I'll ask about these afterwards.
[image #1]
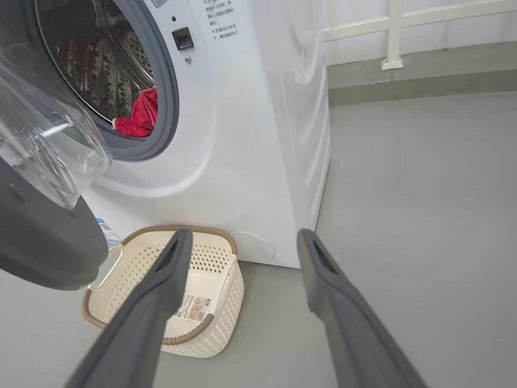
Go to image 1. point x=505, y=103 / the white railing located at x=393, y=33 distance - 39cm
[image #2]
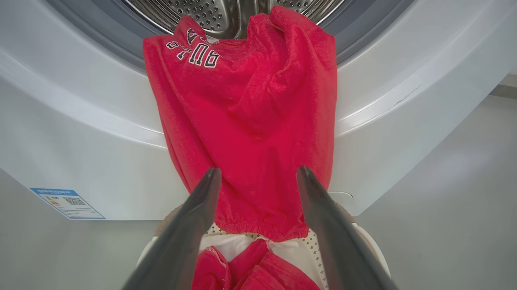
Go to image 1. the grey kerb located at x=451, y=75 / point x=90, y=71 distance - 101cm
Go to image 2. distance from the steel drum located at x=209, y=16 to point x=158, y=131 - 14cm
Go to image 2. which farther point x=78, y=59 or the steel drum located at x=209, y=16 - the steel drum located at x=209, y=16
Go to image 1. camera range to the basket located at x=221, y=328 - 40cm
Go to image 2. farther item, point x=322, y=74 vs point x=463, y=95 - point x=463, y=95
